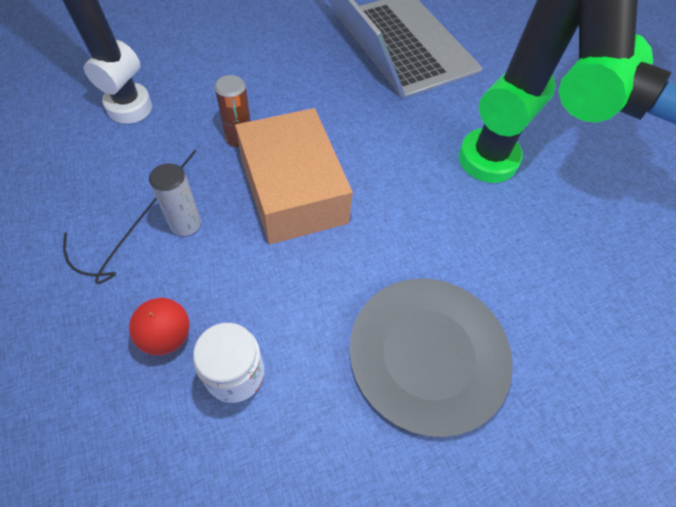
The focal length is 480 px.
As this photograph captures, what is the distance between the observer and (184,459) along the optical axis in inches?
25.74

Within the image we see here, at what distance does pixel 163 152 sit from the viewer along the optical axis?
3.020 ft

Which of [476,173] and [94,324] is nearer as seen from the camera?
[94,324]

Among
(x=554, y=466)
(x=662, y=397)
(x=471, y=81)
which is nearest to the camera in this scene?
(x=554, y=466)

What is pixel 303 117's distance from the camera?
0.857 meters

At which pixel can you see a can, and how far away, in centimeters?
(175, 198), 73.8 centimeters

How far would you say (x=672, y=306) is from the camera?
80.7 centimetres

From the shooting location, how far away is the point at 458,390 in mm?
715

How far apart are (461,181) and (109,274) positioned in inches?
25.29

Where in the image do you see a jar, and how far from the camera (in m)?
(229, 362), 0.619 m

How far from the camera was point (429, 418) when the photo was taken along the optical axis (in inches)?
26.97

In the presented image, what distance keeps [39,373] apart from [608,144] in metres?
1.099

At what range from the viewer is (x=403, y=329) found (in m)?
0.759

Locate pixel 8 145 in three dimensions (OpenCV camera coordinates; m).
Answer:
(-0.618, -0.202, 0.910)

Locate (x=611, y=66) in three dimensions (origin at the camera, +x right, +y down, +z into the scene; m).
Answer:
(0.353, -0.242, 0.626)

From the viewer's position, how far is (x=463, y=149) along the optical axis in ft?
3.012

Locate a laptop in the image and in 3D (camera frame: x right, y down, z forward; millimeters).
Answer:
(407, 44), at (158, -473, 1097)

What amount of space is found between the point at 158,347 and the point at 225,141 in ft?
1.444

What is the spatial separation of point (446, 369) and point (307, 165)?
1.290ft

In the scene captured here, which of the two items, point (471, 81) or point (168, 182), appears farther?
point (471, 81)
